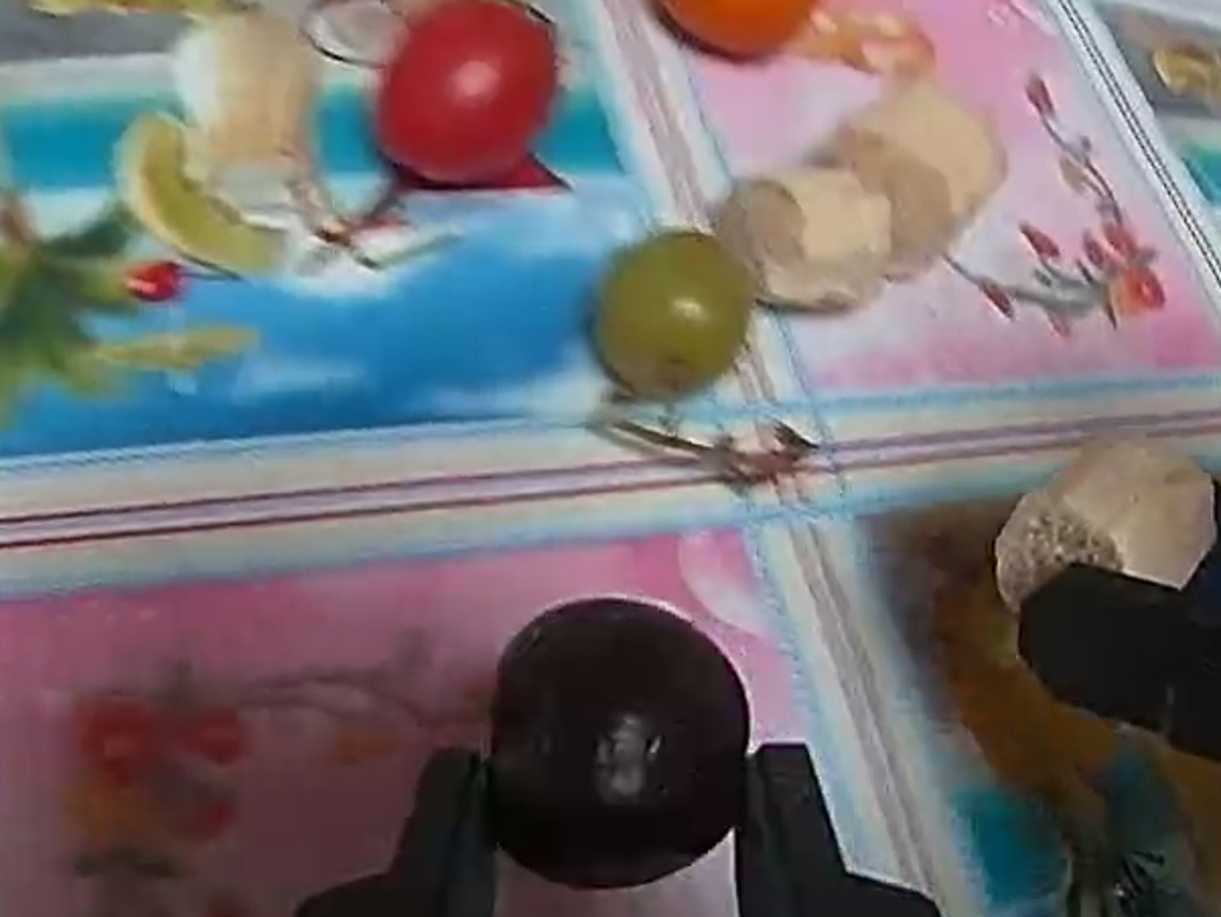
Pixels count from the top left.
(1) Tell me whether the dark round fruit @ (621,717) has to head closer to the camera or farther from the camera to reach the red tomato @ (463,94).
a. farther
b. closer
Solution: a
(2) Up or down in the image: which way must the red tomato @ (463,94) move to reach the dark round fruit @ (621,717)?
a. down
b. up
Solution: a
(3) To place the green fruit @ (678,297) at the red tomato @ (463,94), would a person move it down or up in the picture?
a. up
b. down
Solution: a
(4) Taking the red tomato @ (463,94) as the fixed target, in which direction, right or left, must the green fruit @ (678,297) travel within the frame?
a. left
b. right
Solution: a
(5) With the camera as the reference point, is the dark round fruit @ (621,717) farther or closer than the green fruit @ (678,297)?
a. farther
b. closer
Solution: b
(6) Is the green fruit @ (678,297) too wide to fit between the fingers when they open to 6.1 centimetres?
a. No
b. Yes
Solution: a
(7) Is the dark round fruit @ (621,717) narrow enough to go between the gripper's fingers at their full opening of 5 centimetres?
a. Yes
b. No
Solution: a
